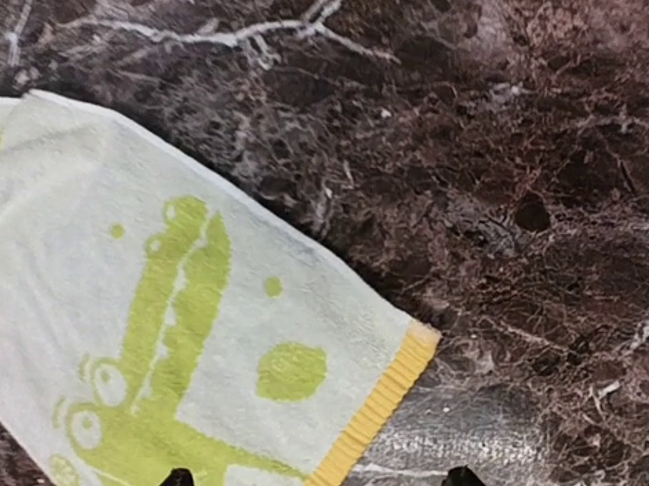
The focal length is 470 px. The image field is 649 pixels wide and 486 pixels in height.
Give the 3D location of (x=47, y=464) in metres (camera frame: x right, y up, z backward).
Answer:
(-0.191, -0.152, -0.262)

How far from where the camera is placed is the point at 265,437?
22.0 centimetres

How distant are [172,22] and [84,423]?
24.6 centimetres

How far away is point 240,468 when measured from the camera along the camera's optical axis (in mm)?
223

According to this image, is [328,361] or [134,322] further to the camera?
[134,322]

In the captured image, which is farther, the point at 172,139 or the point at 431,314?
the point at 172,139

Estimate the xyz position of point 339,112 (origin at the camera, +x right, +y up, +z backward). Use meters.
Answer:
(0.007, 0.061, -0.213)

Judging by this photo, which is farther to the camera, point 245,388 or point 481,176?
point 245,388

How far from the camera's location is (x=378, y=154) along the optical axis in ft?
0.685

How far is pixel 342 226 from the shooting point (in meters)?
0.213

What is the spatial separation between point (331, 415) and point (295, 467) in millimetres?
35

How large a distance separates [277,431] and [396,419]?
0.193 feet

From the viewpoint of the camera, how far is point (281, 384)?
0.713 feet

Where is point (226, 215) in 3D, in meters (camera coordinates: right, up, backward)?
(-0.047, 0.013, -0.224)

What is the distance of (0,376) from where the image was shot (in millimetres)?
275

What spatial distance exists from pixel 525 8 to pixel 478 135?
6.9 cm

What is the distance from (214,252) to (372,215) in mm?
78

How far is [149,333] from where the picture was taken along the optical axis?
9.36 inches

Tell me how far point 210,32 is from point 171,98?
41 millimetres

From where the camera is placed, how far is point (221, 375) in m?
0.227

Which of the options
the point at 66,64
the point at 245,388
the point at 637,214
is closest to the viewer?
the point at 637,214

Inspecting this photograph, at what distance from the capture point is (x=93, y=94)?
25.3cm

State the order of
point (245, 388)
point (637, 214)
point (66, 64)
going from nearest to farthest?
point (637, 214) < point (245, 388) < point (66, 64)
